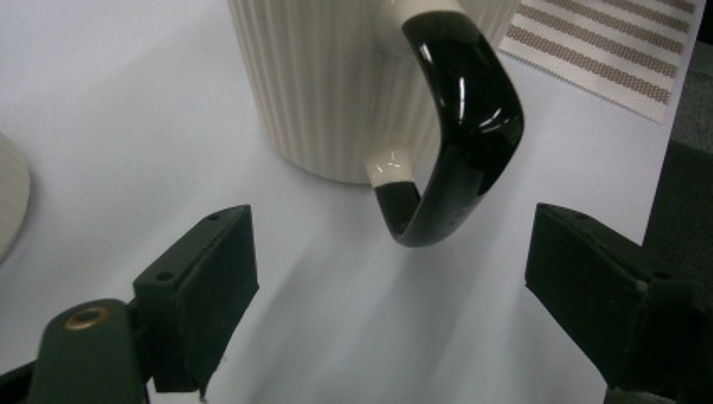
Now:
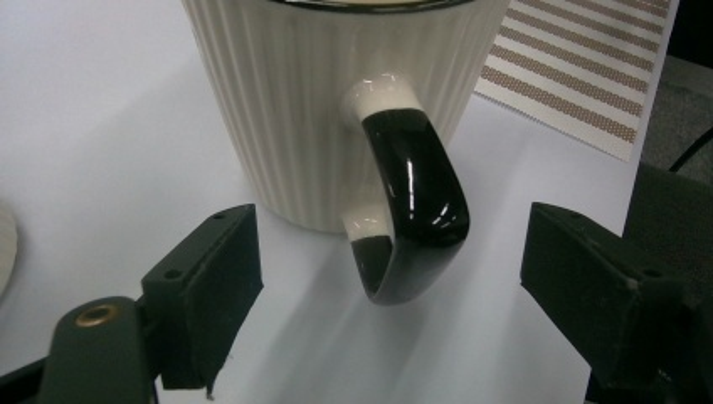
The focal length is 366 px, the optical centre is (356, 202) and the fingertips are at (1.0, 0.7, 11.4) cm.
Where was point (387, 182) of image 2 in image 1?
[436, 90]
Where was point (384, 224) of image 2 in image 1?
[407, 169]
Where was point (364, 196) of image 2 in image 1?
[390, 139]
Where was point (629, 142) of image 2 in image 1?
[663, 103]
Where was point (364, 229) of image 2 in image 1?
[387, 174]
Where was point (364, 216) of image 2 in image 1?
[387, 160]
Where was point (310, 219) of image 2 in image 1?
[330, 168]
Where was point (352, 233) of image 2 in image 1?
[374, 178]
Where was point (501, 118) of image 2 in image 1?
[526, 78]
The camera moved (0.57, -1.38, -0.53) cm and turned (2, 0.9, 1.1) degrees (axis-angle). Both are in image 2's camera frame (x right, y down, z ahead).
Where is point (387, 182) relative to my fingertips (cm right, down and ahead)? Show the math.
In image 1: (436, 90)
Lens distortion: small
Corrected for the turn = (436, 90) rotated by (-2, -0.9, -1.1) degrees = (427, 103)
Disparity in y = 103 − 182 = -79 px
Pixels from centre = 103 − 202 = -99 px
Depth = (focal length × move down − pixels from centre × move ahead) ÷ disparity = (366 × (-1.38) − (-99) × (-0.53)) ÷ (-79) = (-505.08 − 52.47) ÷ (-79) = -557.55 ÷ (-79) = 7.1 cm
Right of the camera = (x − centre x) × depth ÷ focal length = (387 − 356) × 7.1 ÷ 366 = 0.6 cm
Down from the camera = (y − centre y) × depth ÷ focal length = (182 − 202) × 7.1 ÷ 366 = -0.4 cm
Offset = (right, down, depth) − fingertips = (0.6, -0.4, 7.1) − (1.0, 0.7, 11.4) = (-0.4, -1.1, -4.3) cm
Between the fingers? no
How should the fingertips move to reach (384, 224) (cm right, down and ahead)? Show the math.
In image 1: (407, 169)
Lens distortion: small
Corrected for the turn = (407, 169) rotated by (-2, -0.9, -1.1) degrees = (401, 181)
Disparity in y = 181 − 224 = -43 px
Pixels from centre = 181 − 202 = -21 px
Depth = (focal length × move down − pixels from centre × move ahead) ÷ disparity = (366 × (-1.38) − (-21) × (-0.53)) ÷ (-43) = (-505.08 − 11.13) ÷ (-43) = -516.21 ÷ (-43) = 12.0 cm
Right of the camera = (x − centre x) × depth ÷ focal length = (384 − 356) × 12.0 ÷ 366 = 0.9 cm
Down from the camera = (y − centre y) × depth ÷ focal length = (224 − 202) × 12.0 ÷ 366 = 0.7 cm
Offset = (right, down, depth) − fingertips = (0.9, 0.7, 12.0) − (1.0, 0.7, 11.4) = (-0.1, 0.0, 0.6) cm
Between the fingers? maybe
